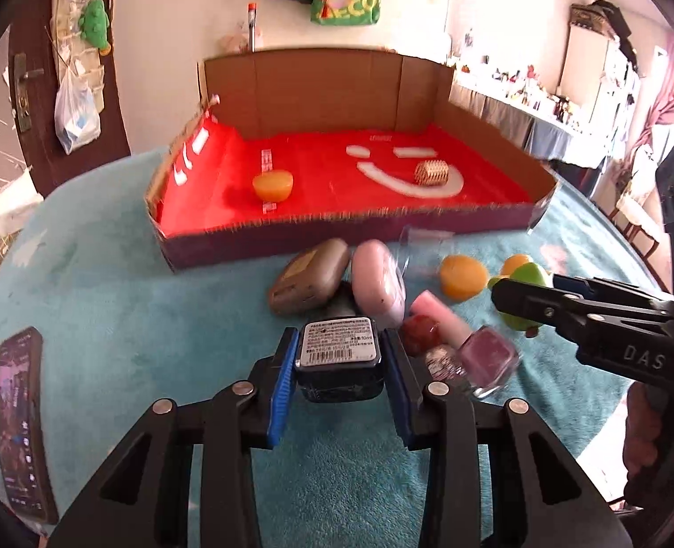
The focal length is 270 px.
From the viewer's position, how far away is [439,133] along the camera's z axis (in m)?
0.375

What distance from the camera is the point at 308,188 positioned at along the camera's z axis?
10.22 inches

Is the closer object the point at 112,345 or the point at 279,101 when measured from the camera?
the point at 112,345

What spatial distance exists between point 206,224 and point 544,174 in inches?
12.93

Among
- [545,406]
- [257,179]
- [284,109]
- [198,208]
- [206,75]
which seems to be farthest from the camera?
[284,109]

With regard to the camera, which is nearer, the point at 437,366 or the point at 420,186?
the point at 437,366

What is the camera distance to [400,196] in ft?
0.865

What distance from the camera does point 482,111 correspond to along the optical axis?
112.3 cm

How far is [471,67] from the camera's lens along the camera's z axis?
3.797 ft

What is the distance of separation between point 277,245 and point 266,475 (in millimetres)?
146

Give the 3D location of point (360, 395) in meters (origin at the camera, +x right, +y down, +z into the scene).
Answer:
(0.010, 0.051, 0.108)

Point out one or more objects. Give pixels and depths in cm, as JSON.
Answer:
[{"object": "red ball", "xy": [421, 331], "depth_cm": 14.2}, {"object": "grey case", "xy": [306, 283], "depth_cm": 14.1}, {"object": "gold block", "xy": [432, 174], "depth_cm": 27.1}, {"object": "dark nail-polish bottle", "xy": [339, 354], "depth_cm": 10.4}, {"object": "cardboard box", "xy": [341, 224], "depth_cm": 17.9}, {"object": "pink polish bottle", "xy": [488, 360], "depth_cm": 13.2}]

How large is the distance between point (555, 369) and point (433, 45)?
1695mm

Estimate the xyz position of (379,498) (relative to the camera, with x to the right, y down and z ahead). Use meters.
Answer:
(0.020, 0.108, 0.098)

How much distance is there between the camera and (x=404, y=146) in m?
0.366

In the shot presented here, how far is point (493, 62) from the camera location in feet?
3.801

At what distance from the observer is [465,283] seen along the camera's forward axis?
17.2 cm
